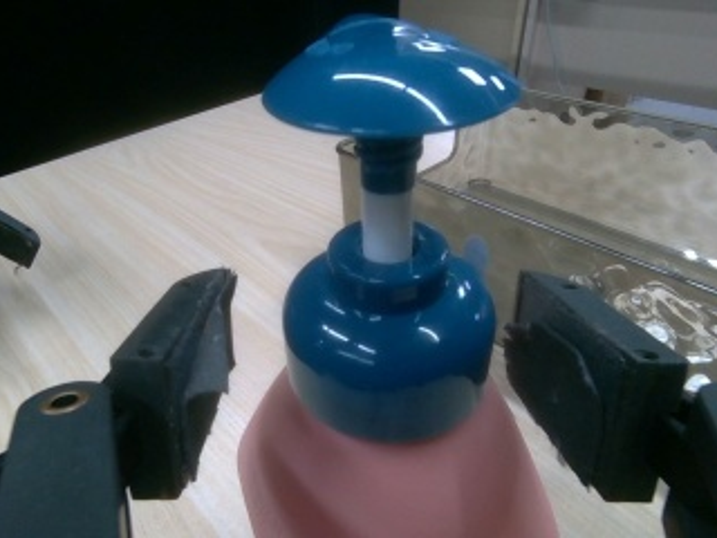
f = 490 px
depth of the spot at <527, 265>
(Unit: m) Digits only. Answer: 0.211
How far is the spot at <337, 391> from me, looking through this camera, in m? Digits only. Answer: 0.077
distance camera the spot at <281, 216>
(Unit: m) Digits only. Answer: 0.368
